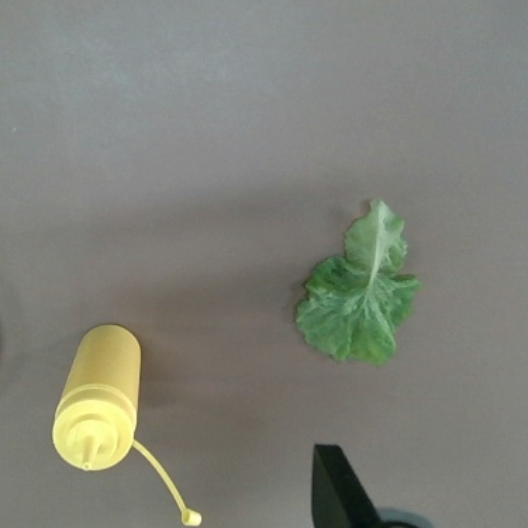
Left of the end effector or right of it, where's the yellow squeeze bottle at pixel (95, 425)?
left
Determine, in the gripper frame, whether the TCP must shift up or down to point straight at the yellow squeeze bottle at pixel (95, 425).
down
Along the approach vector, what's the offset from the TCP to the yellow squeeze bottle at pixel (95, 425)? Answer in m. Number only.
0.231
